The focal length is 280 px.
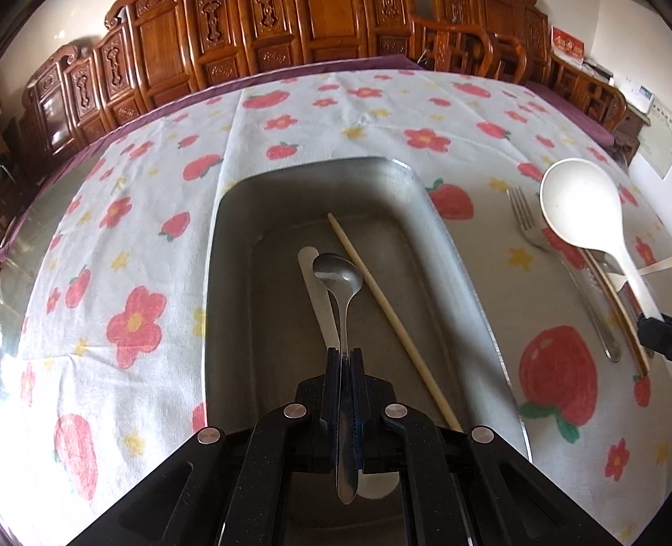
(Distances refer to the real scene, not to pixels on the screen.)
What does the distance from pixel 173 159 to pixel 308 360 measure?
1.074ft

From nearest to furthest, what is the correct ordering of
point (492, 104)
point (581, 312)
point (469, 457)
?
point (469, 457) < point (581, 312) < point (492, 104)

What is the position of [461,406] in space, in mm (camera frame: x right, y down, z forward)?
(70, 74, 131)

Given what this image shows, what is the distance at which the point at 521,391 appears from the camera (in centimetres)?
13.1

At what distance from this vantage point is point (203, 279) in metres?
0.191

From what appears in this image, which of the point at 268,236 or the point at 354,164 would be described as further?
the point at 268,236

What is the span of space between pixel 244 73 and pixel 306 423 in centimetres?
122.3

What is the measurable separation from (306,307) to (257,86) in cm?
48.4

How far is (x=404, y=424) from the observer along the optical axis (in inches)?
2.75

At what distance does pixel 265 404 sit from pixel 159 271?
0.145m

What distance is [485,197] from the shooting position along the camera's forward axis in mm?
223

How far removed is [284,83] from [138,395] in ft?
1.715

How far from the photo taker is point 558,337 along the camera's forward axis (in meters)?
0.146

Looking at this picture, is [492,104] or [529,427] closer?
[529,427]

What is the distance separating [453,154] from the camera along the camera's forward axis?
26.2 centimetres

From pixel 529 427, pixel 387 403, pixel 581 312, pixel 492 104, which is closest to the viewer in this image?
pixel 387 403

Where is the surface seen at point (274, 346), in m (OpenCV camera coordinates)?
(-0.037, 0.044, 0.160)

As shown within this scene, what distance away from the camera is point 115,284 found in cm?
19.7

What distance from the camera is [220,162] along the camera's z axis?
0.279 m

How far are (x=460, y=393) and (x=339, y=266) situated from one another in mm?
100

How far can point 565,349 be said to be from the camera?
0.461 feet

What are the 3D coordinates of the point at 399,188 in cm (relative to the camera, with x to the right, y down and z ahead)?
(4.2, -5.7, 17.6)

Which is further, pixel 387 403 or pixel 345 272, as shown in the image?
pixel 345 272
